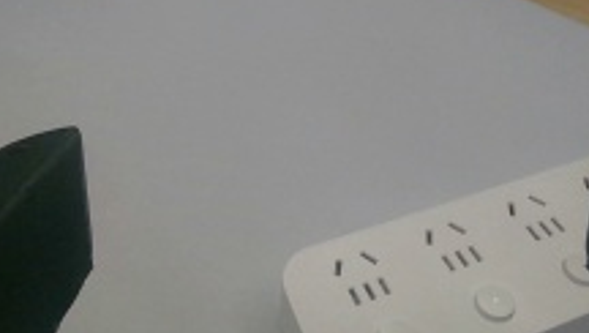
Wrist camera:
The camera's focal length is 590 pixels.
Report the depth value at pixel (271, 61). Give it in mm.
The depth of pixel (271, 61) is 395 mm.
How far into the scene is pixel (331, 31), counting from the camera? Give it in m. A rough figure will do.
The camera is separated from pixel (331, 31) by 0.42 m.
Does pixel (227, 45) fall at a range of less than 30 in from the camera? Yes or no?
yes
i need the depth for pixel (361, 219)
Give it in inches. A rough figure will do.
From the lens, pixel (361, 219) is about 12 in away.
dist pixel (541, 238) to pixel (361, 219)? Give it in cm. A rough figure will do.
Measured in 3D, the distance from pixel (541, 238) to pixel (361, 219) is 8 cm.
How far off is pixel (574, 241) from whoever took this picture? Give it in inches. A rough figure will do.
Pixel (574, 241) is at a depth of 10 in.
